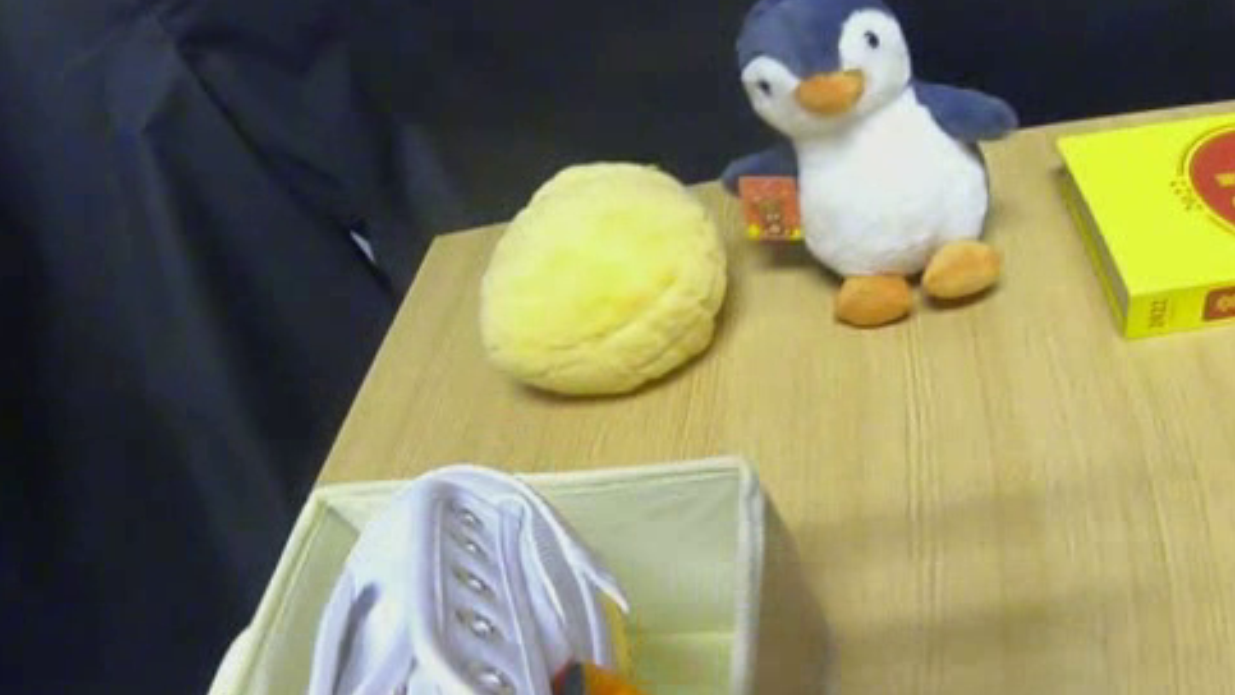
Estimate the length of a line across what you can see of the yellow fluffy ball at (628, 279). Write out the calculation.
True size ≈ 14.1 cm
Opposite edges: (484, 279), (724, 279)
Apparent size = 724 − 484 = 240 px
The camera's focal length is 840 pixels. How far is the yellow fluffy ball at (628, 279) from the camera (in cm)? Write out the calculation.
Depth = focal length × true size / apparent size = 840 × 14.1 / 240 = 49.4 cm
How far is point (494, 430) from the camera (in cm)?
55.3
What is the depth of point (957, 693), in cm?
29.9
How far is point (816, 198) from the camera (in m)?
0.47
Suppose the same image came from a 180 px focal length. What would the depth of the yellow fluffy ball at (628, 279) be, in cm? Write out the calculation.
Depth = focal length × true size / apparent size = 180 × 14.1 / 240 = 10.6 cm
